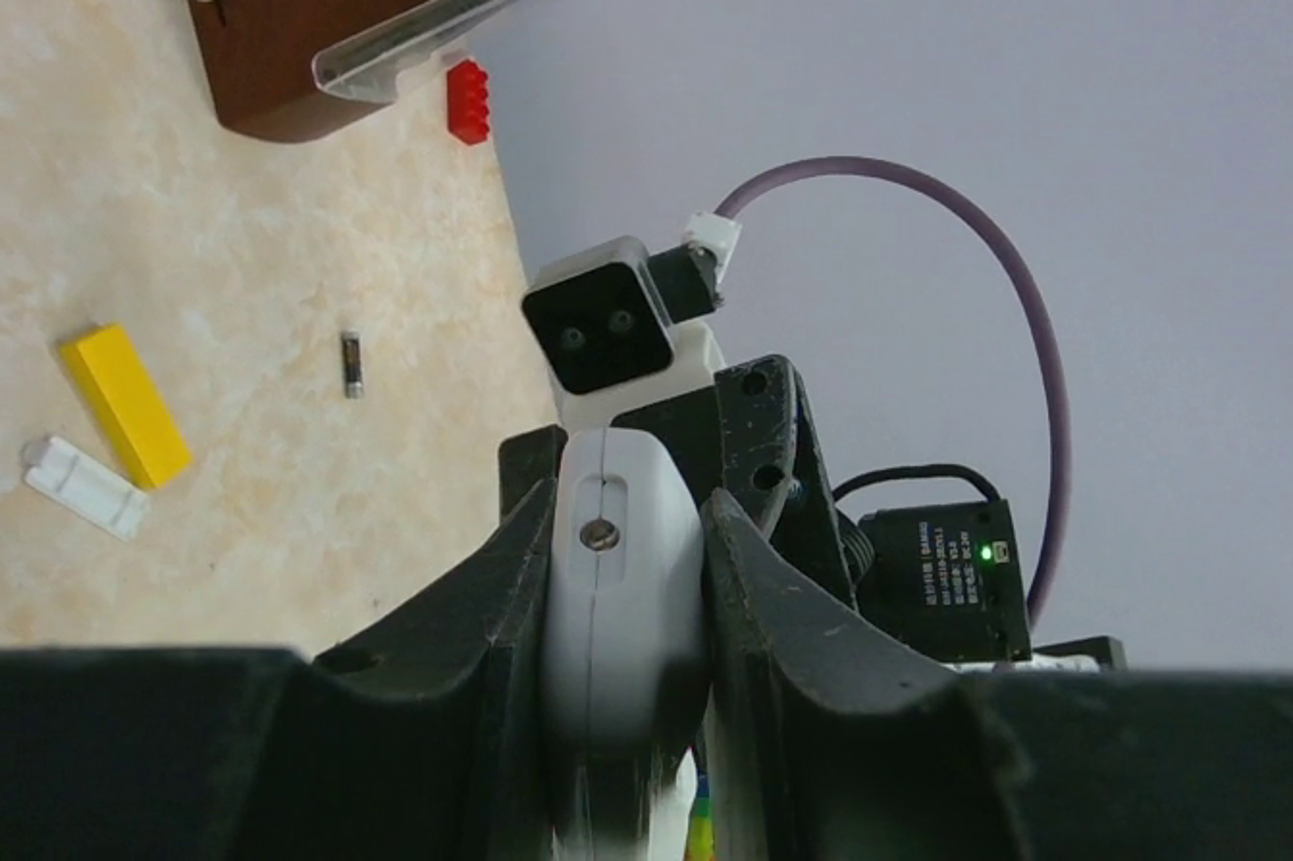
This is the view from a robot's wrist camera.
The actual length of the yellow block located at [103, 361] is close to 7.5 cm.
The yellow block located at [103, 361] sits 37.1 cm from the camera.
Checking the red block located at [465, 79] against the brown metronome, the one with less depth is the brown metronome.
